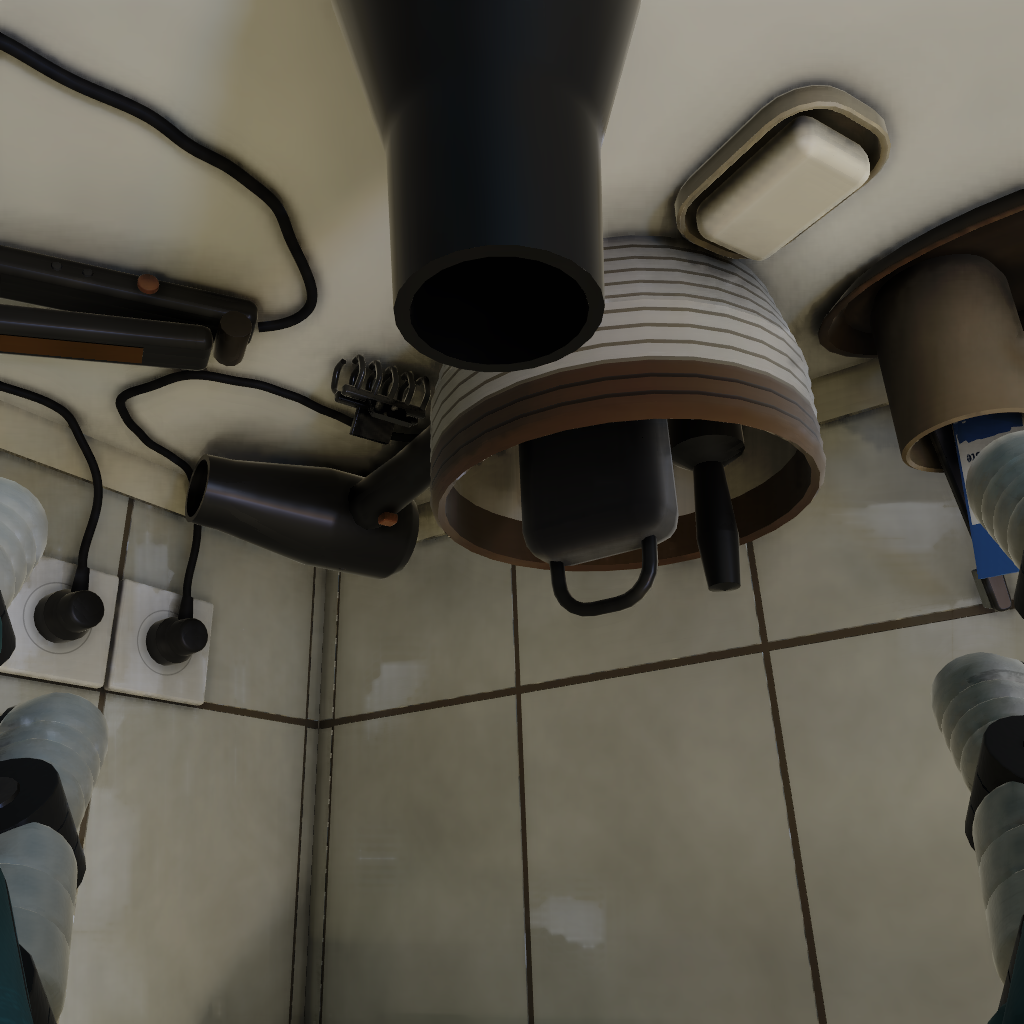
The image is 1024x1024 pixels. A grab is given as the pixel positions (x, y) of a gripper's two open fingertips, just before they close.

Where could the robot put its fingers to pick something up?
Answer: [[760, 92], [897, 159]]

